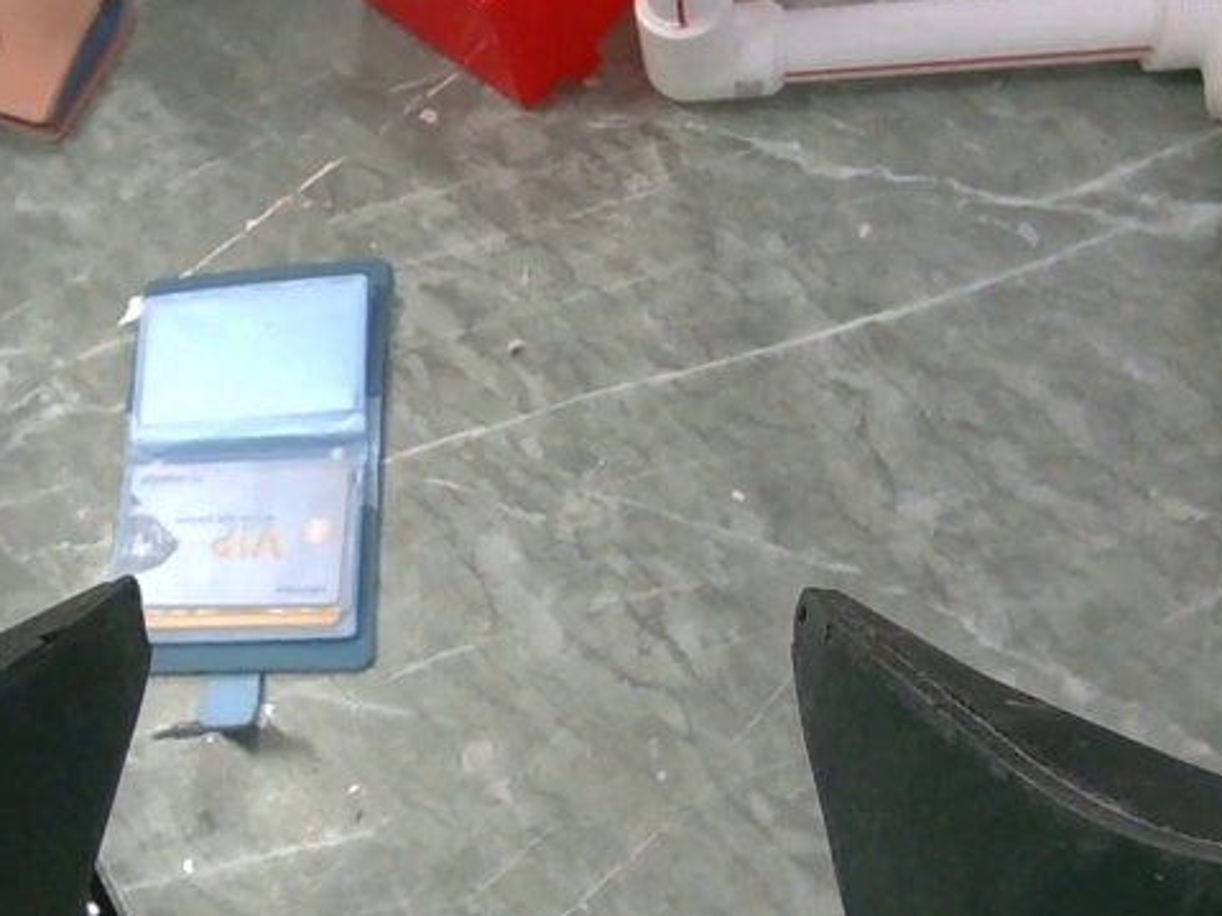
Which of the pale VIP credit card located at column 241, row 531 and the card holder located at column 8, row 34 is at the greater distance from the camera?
card holder
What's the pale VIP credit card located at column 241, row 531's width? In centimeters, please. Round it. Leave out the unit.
6
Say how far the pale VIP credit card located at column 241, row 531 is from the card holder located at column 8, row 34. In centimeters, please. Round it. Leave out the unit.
26
